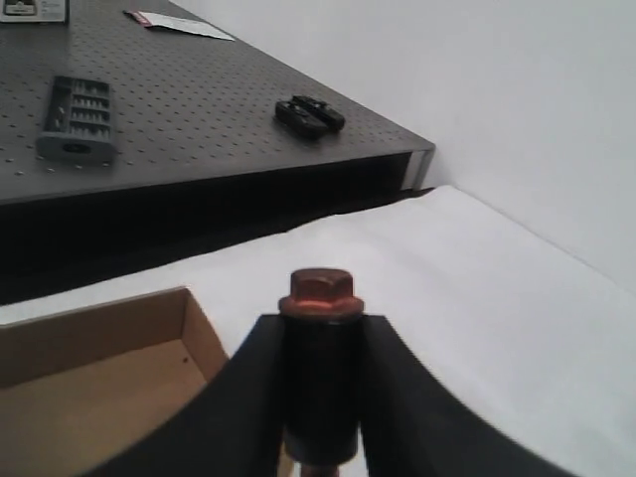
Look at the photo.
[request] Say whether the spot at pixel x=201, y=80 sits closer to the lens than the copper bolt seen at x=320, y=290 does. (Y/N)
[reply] N.
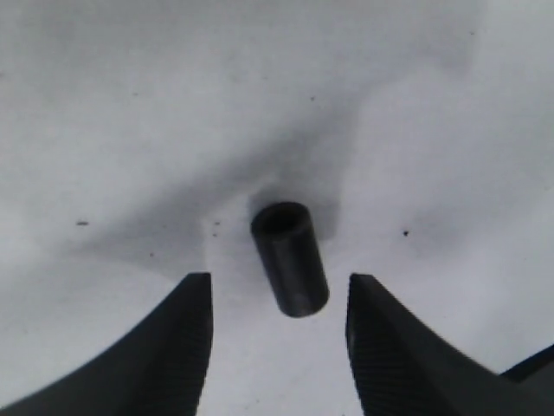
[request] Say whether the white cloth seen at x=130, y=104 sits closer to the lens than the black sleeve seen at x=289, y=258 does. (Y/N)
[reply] Y.
